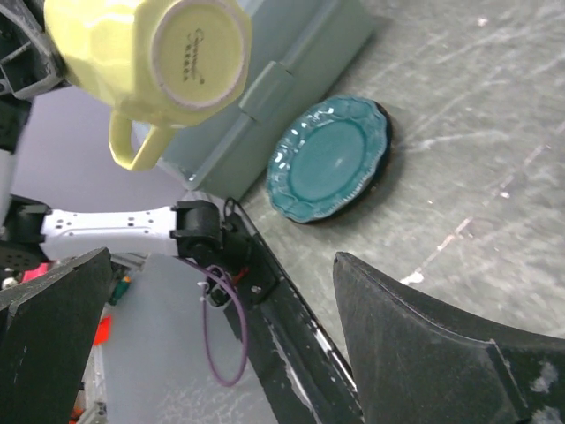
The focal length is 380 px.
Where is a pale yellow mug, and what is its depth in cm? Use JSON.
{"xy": [156, 53], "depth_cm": 15.2}
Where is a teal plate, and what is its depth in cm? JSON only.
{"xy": [330, 150], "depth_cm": 57.7}
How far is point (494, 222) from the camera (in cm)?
39.7
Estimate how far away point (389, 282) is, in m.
0.106
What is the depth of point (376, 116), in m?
0.515
